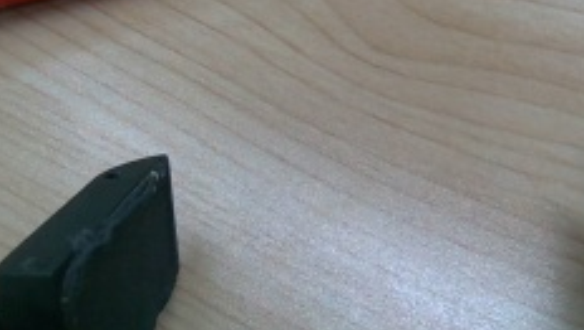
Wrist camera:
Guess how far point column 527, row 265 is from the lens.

Roughly 0.101 meters

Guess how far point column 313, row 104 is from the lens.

Roughly 0.121 meters

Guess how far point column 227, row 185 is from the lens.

Roughly 0.114 meters

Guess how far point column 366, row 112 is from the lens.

Roughly 0.119 meters

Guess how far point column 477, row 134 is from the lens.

Roughly 0.114 meters

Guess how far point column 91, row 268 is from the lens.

Roughly 0.066 meters

